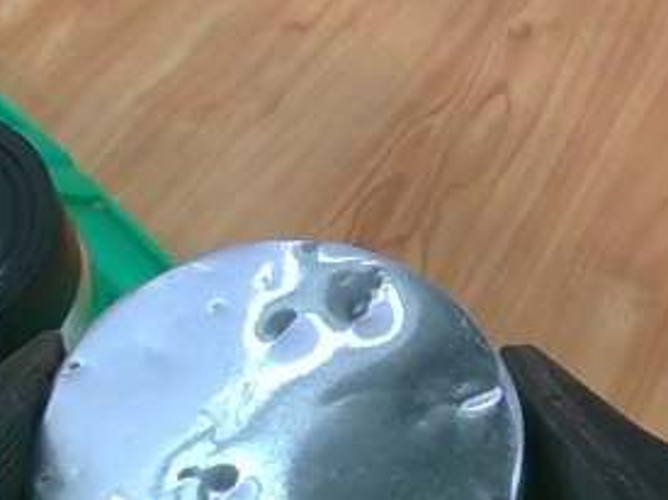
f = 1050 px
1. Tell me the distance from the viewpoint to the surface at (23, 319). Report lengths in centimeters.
about 21.2 cm
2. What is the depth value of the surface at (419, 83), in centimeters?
about 37.7 cm
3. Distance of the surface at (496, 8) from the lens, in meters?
about 0.396 m
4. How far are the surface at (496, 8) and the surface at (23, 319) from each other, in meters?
about 0.246 m
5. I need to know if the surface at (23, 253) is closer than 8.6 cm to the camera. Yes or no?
no
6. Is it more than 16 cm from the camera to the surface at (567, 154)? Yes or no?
yes
